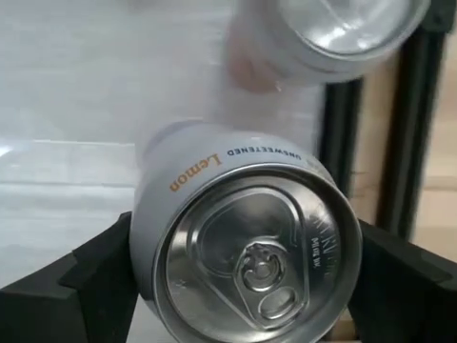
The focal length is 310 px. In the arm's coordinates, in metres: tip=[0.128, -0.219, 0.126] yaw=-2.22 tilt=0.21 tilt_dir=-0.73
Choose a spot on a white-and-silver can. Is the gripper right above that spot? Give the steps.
White-and-silver can: at (246, 239)
Spot straight below the gripper: (238, 224)
Gap right in the image ~ -0.003 m
Gap up in the image ~ 0.007 m (measured parallel to the ground, though from here the point appears below the landing spot)
Image right, in the arm's axes = (cos(yaw), sin(yaw)) = (cos(-2.22), sin(-2.22)) = (-0.605, -0.797)
Image up, in the arm's axes = (-sin(yaw), cos(yaw)) = (0.797, -0.605)
Move = gap right * image right + gap up * image up = -0.003 * (-0.605, -0.797) + 0.007 * (0.797, -0.605) = (0.007, -0.002) m
Target = tip + move = (0.128, -0.219) + (0.007, -0.002) = (0.135, -0.221) m
Distance to move = sqrt(0.007**2 + (-0.002)**2) = 0.007 m
Lined up (within 0.02 m)? 0.007 < 0.02, so yes
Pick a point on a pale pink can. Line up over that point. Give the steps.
Pale pink can: at (327, 30)
Spot straight below the gripper: (238, 224)
Gap right in the image ~ 0.036 m
Gap up in the image ~ 0.073 m
Image right, in the arm's axes = (cos(yaw), sin(yaw)) = (cos(-2.22), sin(-2.22)) = (-0.605, -0.797)
Image up, in the arm's axes = (-sin(yaw), cos(yaw)) = (0.797, -0.605)
Move = gap right * image right + gap up * image up = 0.036 * (-0.605, -0.797) + 0.073 * (0.797, -0.605) = (0.036, -0.073) m
Target = tip + move = (0.128, -0.219) + (0.036, -0.073) = (0.164, -0.292) m
Distance to move = sqrt(0.036**2 + (-0.073)**2) = 0.081 m
Already lined up (within 0.02 m)? 0.081 >= 0.02, so no
